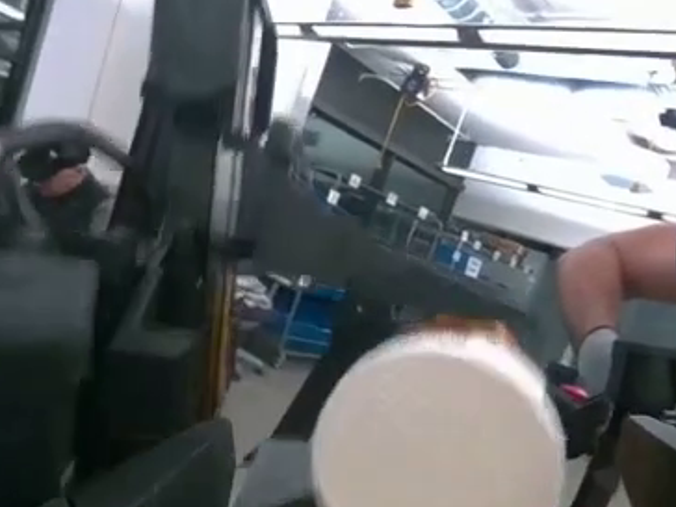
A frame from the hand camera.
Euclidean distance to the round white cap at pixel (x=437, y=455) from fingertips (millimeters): 14
